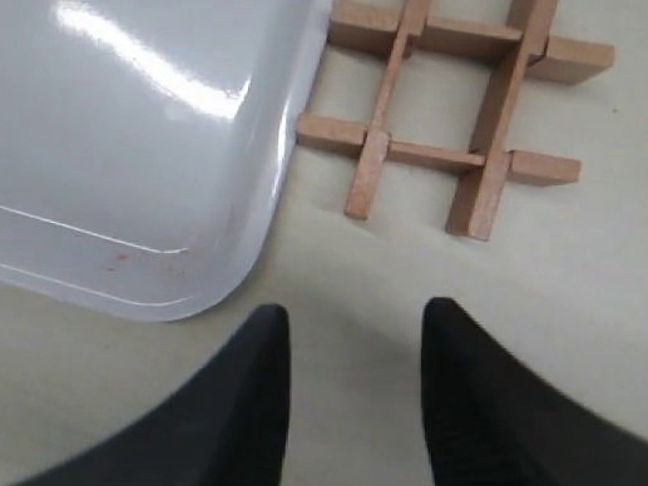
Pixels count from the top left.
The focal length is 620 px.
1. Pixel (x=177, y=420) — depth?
0.077 meters
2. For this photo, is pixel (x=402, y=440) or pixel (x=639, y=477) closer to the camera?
pixel (x=639, y=477)
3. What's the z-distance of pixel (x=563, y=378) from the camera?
0.187 meters
